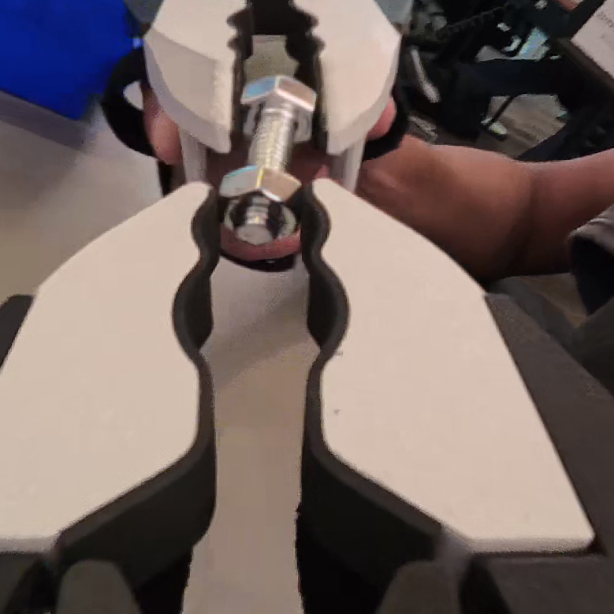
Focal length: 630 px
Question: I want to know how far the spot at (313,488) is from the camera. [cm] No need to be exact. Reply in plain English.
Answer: The spot at (313,488) is at a depth of 8 cm.

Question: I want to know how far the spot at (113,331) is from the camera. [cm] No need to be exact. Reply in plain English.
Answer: The spot at (113,331) is at a depth of 9 cm.

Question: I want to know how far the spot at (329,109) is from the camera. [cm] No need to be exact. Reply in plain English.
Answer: The spot at (329,109) is at a depth of 14 cm.

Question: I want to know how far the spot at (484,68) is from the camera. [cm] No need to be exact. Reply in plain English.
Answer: The spot at (484,68) is at a depth of 296 cm.

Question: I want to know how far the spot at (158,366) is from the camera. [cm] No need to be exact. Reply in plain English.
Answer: The spot at (158,366) is at a depth of 8 cm.

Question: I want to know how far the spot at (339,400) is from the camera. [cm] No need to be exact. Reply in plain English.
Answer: The spot at (339,400) is at a depth of 8 cm.

